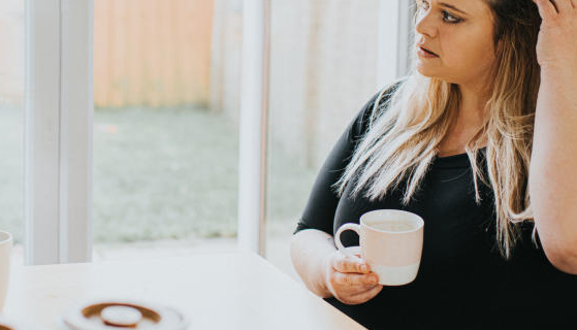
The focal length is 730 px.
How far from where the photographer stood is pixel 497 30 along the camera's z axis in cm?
145

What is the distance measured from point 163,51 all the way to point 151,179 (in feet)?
3.61

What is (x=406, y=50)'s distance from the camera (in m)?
2.21

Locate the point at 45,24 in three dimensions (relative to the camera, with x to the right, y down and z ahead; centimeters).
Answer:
(-63, -36, 182)

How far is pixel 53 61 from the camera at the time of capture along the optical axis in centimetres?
184

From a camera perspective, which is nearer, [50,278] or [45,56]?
[50,278]

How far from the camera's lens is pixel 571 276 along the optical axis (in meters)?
1.27

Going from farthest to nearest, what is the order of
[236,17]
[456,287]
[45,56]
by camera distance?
[236,17], [45,56], [456,287]

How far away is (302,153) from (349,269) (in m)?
1.17

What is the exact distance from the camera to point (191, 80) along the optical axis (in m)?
3.59

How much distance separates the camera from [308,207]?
5.10 ft

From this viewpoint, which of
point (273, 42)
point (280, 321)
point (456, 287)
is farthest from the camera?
point (273, 42)

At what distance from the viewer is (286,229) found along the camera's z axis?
7.63 feet

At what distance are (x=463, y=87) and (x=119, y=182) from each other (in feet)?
10.2

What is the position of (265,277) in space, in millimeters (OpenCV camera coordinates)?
(-40, 193, 1259)

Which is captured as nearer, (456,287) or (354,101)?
(456,287)

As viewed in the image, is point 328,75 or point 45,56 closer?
point 45,56

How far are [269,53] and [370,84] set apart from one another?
13.9 inches

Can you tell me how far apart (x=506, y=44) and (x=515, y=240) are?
0.40 meters

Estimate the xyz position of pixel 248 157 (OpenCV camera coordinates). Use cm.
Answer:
(-12, -2, 223)

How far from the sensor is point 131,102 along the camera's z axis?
354 centimetres

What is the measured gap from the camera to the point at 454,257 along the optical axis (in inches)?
51.5

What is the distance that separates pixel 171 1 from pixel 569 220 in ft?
8.07
